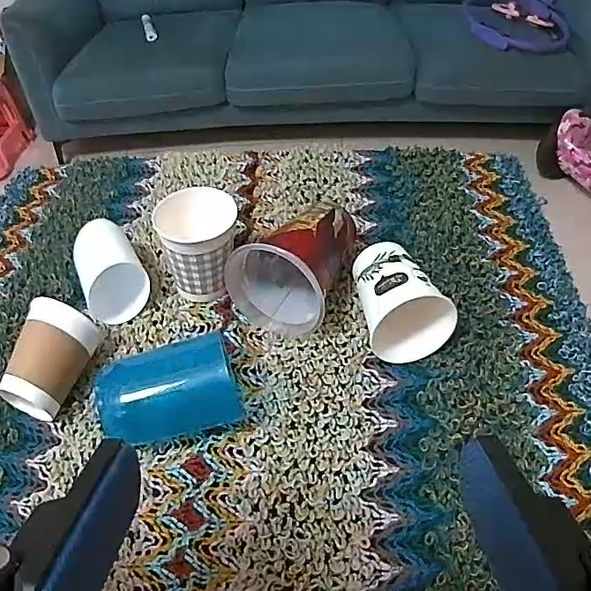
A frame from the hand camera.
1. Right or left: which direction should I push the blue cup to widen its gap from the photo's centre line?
left
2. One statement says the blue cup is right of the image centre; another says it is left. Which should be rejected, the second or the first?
the first
